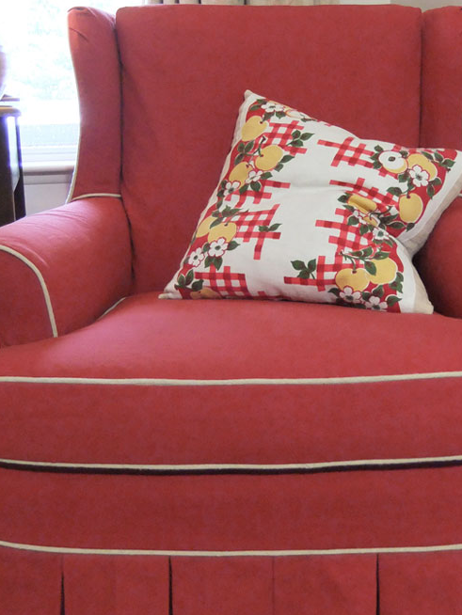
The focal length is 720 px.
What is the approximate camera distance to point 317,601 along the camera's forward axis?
0.96 metres

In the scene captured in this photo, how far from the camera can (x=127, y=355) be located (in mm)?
924

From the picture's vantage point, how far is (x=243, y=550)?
3.09 feet

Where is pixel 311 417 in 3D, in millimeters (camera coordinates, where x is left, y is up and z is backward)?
(-98, -131, -871)

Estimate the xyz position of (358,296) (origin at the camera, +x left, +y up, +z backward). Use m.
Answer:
(-0.20, 0.02, -1.11)

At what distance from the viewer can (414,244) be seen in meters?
1.24

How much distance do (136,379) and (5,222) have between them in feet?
2.26

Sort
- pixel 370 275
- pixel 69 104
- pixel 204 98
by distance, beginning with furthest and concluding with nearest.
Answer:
pixel 69 104 > pixel 204 98 > pixel 370 275

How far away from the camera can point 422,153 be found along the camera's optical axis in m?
1.24

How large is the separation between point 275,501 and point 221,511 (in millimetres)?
68

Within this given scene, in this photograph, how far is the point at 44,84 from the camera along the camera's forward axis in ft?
6.98

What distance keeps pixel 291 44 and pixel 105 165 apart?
1.52ft

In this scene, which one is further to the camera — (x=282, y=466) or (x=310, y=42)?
(x=310, y=42)

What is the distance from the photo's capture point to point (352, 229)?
1129 millimetres

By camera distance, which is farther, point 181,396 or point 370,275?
point 370,275

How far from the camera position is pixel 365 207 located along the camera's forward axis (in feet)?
3.85

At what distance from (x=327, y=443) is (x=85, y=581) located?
37 cm

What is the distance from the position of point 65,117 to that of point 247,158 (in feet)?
3.52

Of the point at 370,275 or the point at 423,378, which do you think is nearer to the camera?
the point at 423,378

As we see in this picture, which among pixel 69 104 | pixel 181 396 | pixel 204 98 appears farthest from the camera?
pixel 69 104

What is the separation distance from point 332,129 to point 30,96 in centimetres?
122

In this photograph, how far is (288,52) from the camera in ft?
4.83

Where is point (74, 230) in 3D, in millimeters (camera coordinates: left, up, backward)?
(257, 127, -1188)
